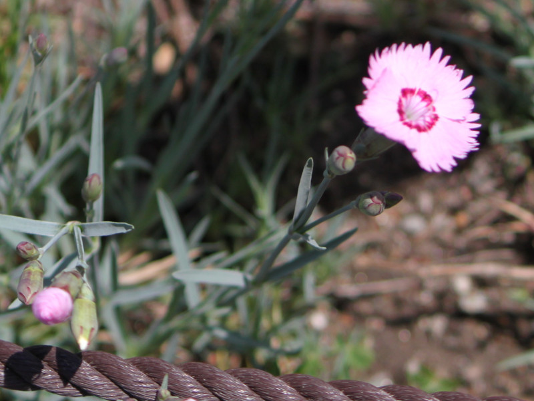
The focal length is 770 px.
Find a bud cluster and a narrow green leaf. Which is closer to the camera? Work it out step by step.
Bud cluster: at (58, 296), depth ≈ 20.9 cm
Narrow green leaf: at (97, 150), depth ≈ 25.2 cm
Comparison: 20.9 < 25.2
Closer to the camera: bud cluster
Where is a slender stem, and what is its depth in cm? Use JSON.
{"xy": [328, 216], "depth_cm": 23.4}
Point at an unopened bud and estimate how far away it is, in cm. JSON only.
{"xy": [84, 317], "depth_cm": 21.9}
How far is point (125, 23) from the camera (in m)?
0.336
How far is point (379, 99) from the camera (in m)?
0.211
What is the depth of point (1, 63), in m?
0.329
